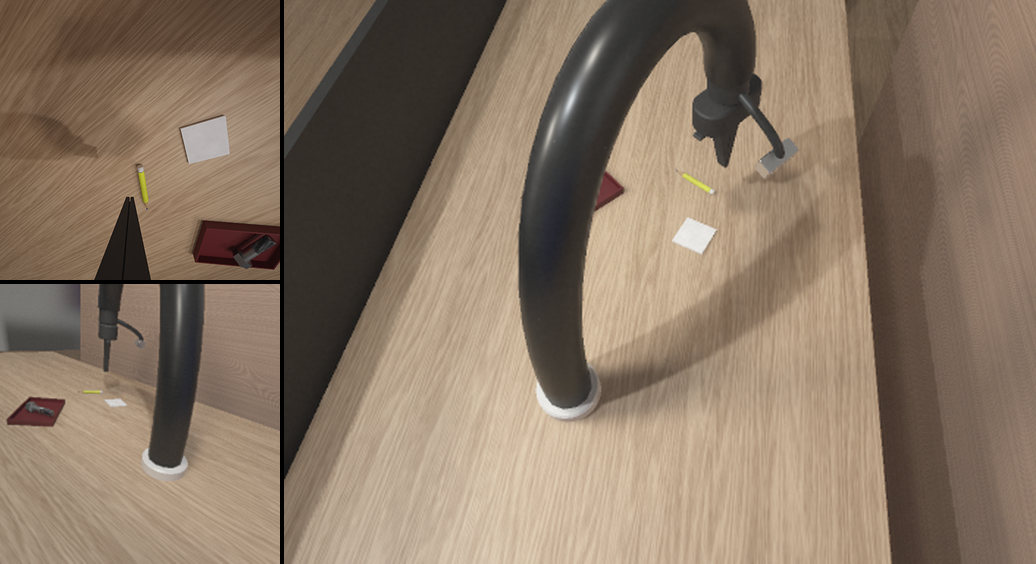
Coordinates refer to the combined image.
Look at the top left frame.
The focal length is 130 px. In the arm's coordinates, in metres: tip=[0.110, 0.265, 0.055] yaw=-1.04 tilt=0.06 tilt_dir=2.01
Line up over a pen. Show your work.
Pen: at (143, 185)
Where the gripper would land: (136, 160)
Error right in the image ≈ 0.009 m
Error up in the image ≈ -0.038 m
Image right, in the arm's axes = (cos(yaw), sin(yaw)) = (cos(-1.04), sin(-1.04)) = (0.506, -0.862)
Image up, in the arm's axes = (-sin(yaw), cos(yaw)) = (0.862, 0.506)
Move = error right × image right + error up × image up = 0.009 × (0.506, -0.862) + (-0.038) × (0.862, 0.506) = (-0.028, -0.027) m
Goal = tip + move = (0.110, 0.265) + (-0.028, -0.027) = (0.082, 0.238) m
Distance to move = √((-0.028)² + (-0.027)²) = 0.039 m
Lined up before moving (within 0.02 m)? 0.039 ≥ 0.02, so no
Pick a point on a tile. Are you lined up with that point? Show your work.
Tile: at (206, 139)
Where the gripper would land: (136, 160)
Error right in the image ≈ 0.094 m
Error up in the image ≈ 0.035 m
Image right, in the arm's axes = (cos(yaw), sin(yaw)) = (cos(-1.04), sin(-1.04)) = (0.506, -0.862)
Image up, in the arm's axes = (-sin(yaw), cos(yaw)) = (0.862, 0.506)
Move = error right × image right + error up × image up = 0.094 × (0.506, -0.862) + 0.035 × (0.862, 0.506) = (0.078, -0.063) m
Goal = tip + move = (0.110, 0.265) + (0.078, -0.063) = (0.188, 0.202) m
Distance to move = √(0.078² + (-0.063)²) = 0.100 m
Lined up (within 0.02 m)? 0.100 ≥ 0.02, so no
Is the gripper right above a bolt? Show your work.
Bolt: at (252, 251)
Where the gripper would land: (136, 160)
Error right in the image ≈ 0.201 m
Error up in the image ≈ -0.167 m
Image right, in the arm's axes = (cos(yaw), sin(yaw)) = (cos(-1.04), sin(-1.04)) = (0.506, -0.862)
Image up, in the arm's axes = (-sin(yaw), cos(yaw)) = (0.862, 0.506)
Move = error right × image right + error up × image up = 0.201 × (0.506, -0.862) + (-0.167) × (0.862, 0.506) = (-0.042, -0.258) m
Goal = tip + move = (0.110, 0.265) + (-0.042, -0.258) = (0.068, 0.007) m
Distance to move = √((-0.042)² + (-0.258)²) = 0.261 m
Lined up (within 0.02 m)? 0.261 ≥ 0.02, so no
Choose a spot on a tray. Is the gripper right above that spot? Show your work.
Tray: at (229, 241)
Where the gripper would land: (136, 160)
Error right in the image ≈ 0.171 m
Error up in the image ≈ -0.170 m
Image right, in the arm's axes = (cos(yaw), sin(yaw)) = (cos(-1.04), sin(-1.04)) = (0.506, -0.862)
Image up, in the arm's axes = (-sin(yaw), cos(yaw)) = (0.862, 0.506)
Move = error right × image right + error up × image up = 0.171 × (0.506, -0.862) + (-0.170) × (0.862, 0.506) = (-0.060, -0.233) m
Goal = tip + move = (0.110, 0.265) + (-0.060, -0.233) = (0.050, 0.032) m
Distance to move = √((-0.060)² + (-0.233)²) = 0.241 m
Lined up (within 0.02 m)? 0.241 ≥ 0.02, so no
